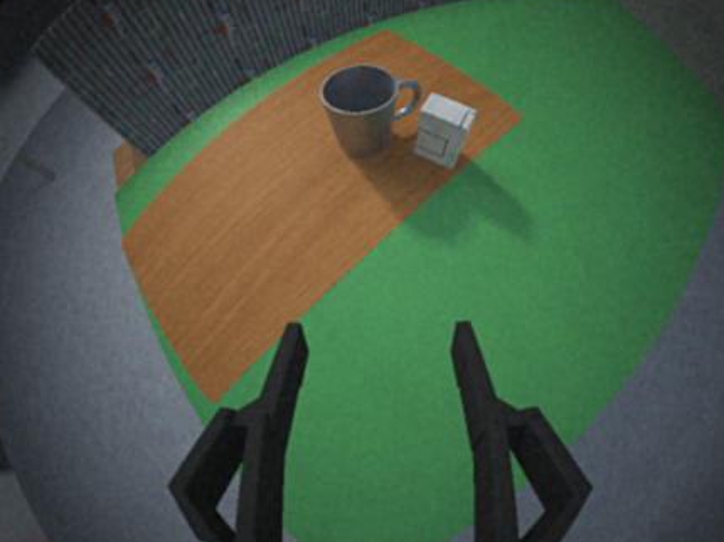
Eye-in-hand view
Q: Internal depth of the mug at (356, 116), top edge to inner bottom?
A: 0.09 m.
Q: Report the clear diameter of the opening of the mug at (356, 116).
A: 0.07 m.
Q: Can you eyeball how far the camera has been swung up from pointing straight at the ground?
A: 13 degrees.
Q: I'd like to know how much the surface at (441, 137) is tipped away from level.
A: 90 degrees.
